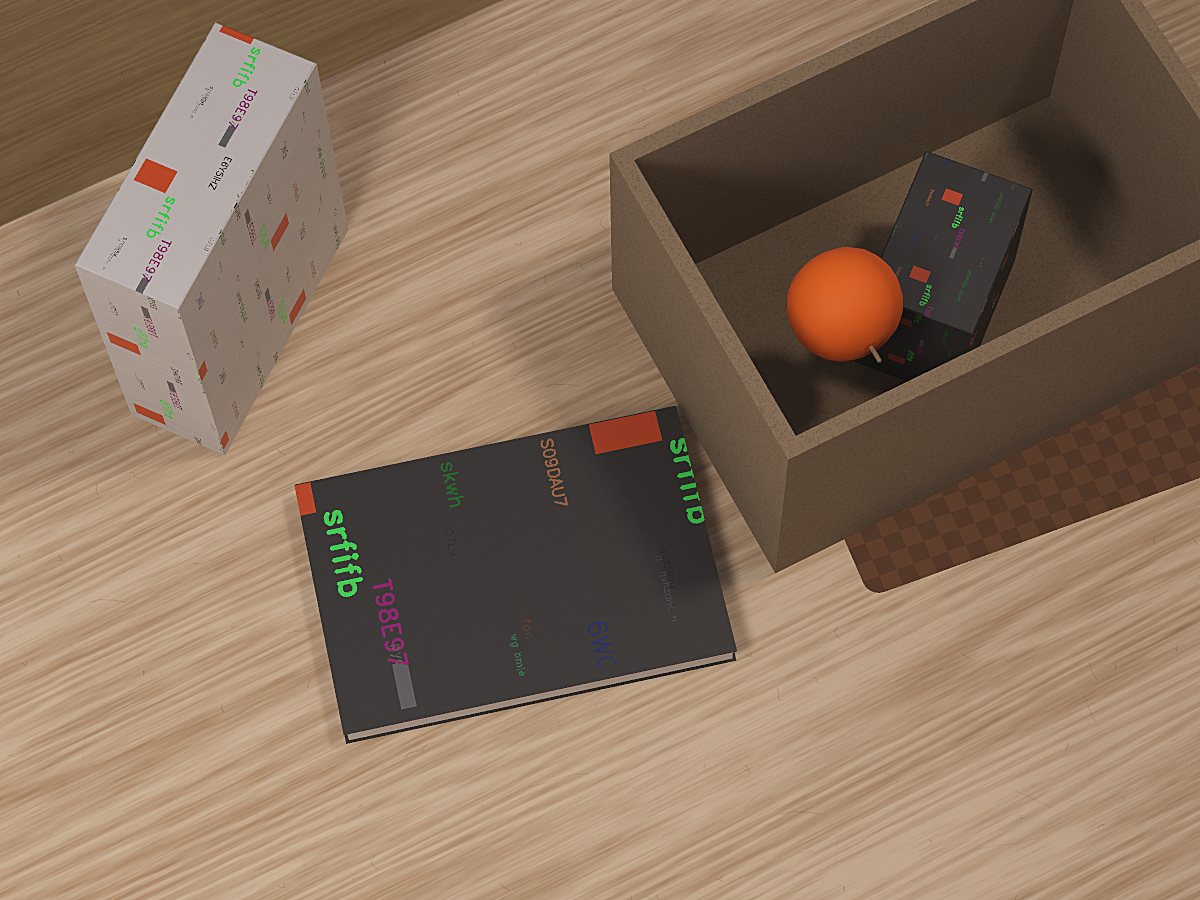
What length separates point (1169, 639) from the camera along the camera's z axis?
177.3 cm

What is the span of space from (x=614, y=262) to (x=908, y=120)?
0.620ft

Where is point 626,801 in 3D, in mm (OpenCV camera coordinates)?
(15, 193, 1741)

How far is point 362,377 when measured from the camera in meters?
1.840

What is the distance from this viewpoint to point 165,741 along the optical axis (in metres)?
1.758

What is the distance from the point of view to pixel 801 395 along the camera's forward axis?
71.99 inches

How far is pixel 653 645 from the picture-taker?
1.757 m

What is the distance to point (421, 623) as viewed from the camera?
1764mm

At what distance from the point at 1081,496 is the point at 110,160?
4.532 feet

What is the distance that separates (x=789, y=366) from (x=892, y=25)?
0.217 meters

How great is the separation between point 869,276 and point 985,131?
0.234m

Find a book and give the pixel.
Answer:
(513, 574)

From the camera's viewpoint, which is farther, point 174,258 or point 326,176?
point 326,176

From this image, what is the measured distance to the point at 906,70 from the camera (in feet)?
5.806

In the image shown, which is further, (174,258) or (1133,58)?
(1133,58)

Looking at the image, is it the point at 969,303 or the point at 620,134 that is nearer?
the point at 969,303

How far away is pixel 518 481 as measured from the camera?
1.796 meters

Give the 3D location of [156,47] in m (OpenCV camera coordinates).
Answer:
(-0.417, -0.379, 2.988)
